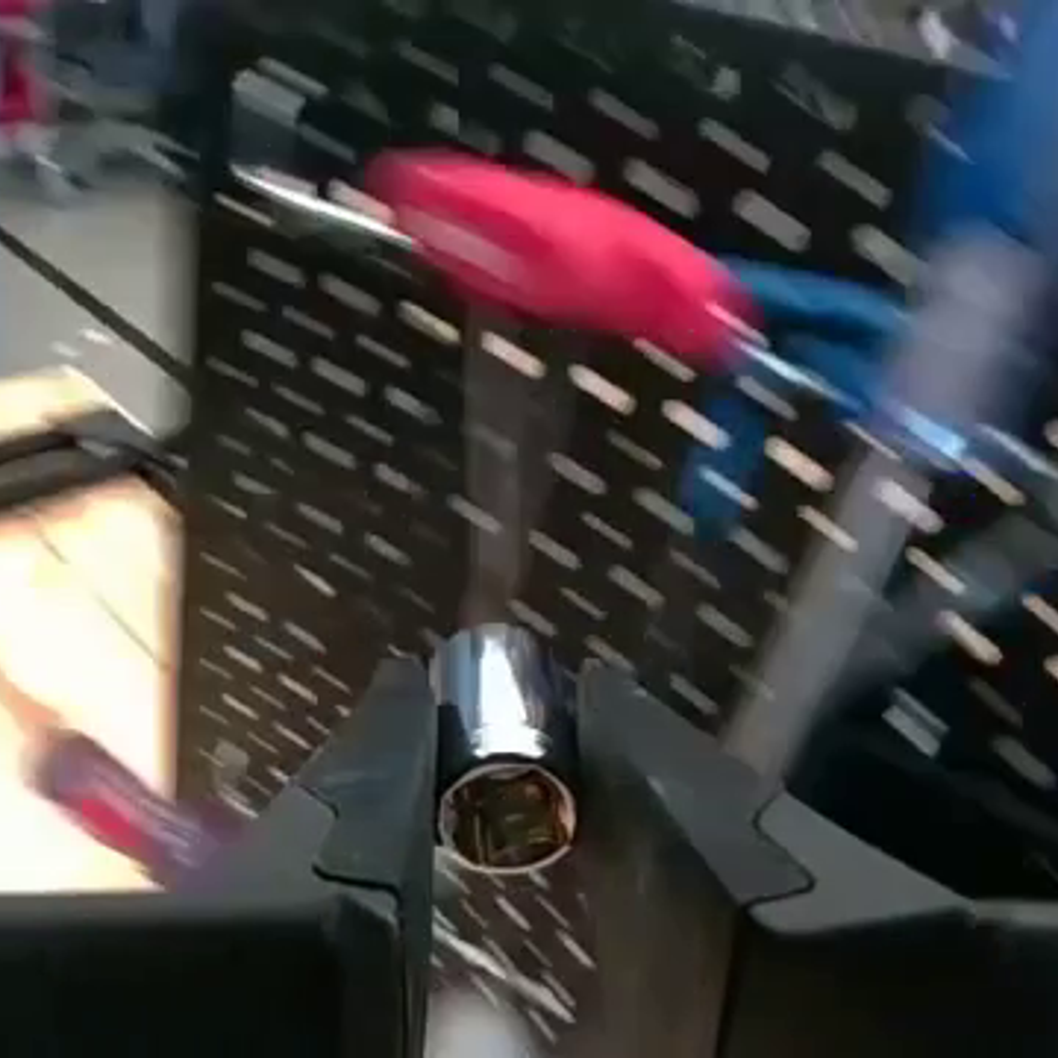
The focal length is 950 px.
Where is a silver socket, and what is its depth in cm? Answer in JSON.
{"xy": [498, 771], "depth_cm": 9.5}
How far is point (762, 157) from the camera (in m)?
0.200
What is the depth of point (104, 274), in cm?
308.7
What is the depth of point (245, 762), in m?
0.389
